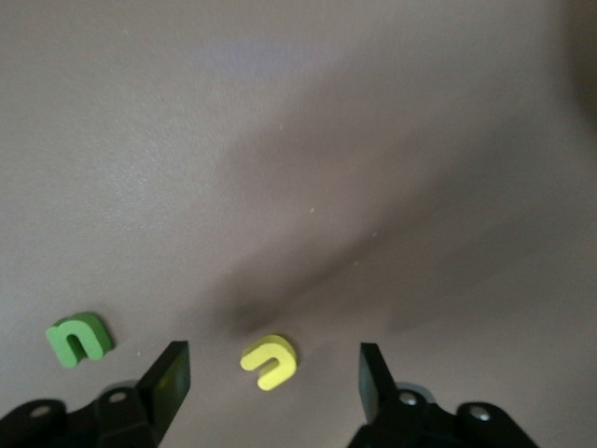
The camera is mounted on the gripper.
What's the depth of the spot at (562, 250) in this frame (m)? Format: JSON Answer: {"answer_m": 0.176}
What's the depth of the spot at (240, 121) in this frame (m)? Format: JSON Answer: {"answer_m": 0.165}
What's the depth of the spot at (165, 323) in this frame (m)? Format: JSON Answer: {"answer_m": 0.187}
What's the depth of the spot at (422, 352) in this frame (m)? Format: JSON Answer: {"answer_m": 0.188}
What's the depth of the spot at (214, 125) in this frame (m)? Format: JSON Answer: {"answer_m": 0.166}
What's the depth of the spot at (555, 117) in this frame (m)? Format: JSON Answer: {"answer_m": 0.163}
